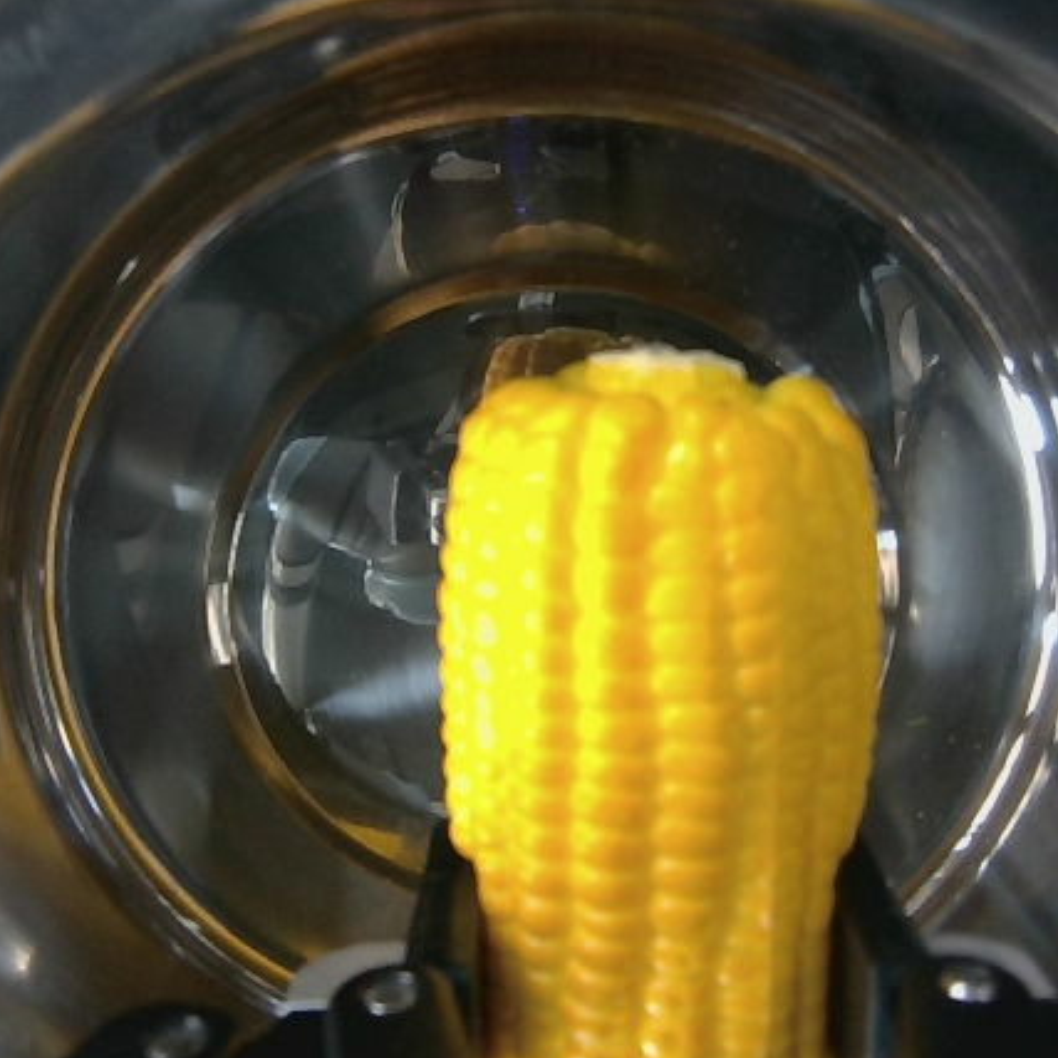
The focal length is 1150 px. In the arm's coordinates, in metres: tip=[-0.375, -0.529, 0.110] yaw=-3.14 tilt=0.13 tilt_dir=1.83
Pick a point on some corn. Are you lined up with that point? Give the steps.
Corn: pixel (662, 620)
Where the gripper would land: (640, 886)
Error right in the picture ≈ -0.001 m
Error up in the picture ≈ 0.049 m
Picture right, in the arm's axes = (cos(yaw), sin(yaw)) = (cos(-3.14), sin(-3.14)) = (-1.000, -0.002)
Picture up, in the arm's axes = (-sin(yaw), cos(yaw)) = (0.002, -1.000)
Move = error right × picture right + error up × picture up = -0.001 × (-1.000, -0.002) + 0.049 × (0.002, -1.000) = (0.001, -0.049) m
Target = tip + move = (-0.375, -0.529) + (0.001, -0.049) = (-0.374, -0.578) m
Distance to move = √(0.001² + (-0.049)²) = 0.049 m
Lined up (within 0.02 m)? 0.049 ≥ 0.02, so no
